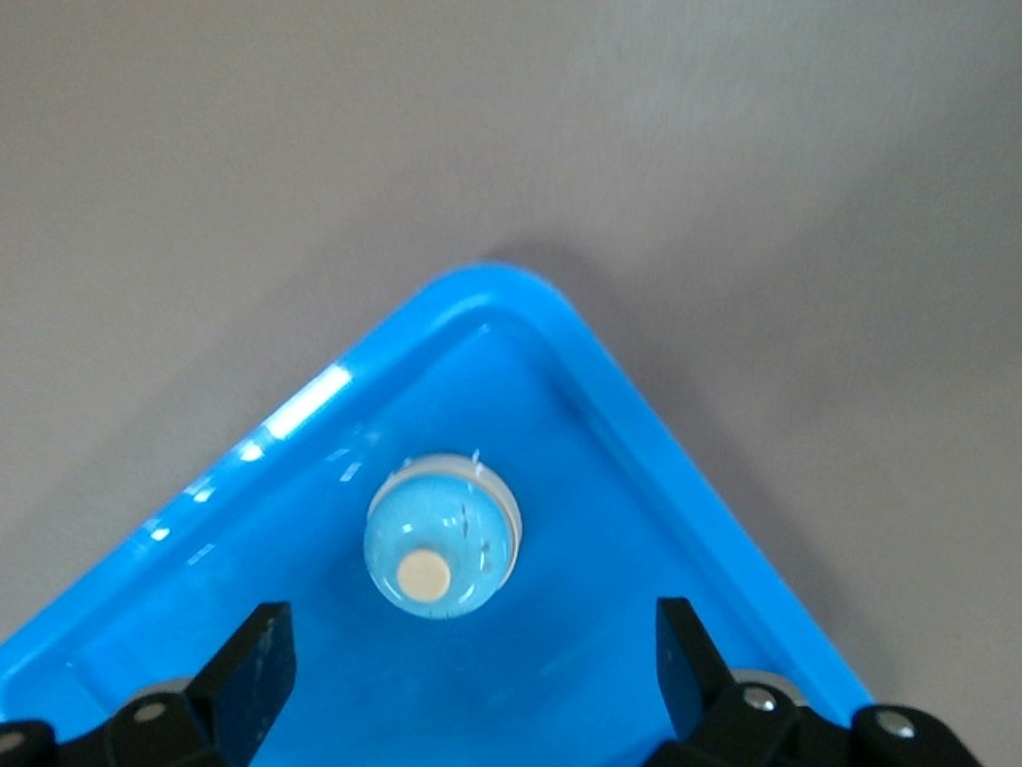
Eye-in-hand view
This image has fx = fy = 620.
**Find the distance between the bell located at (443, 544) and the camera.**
0.226 meters

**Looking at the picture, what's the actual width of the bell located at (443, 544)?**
0.063 meters

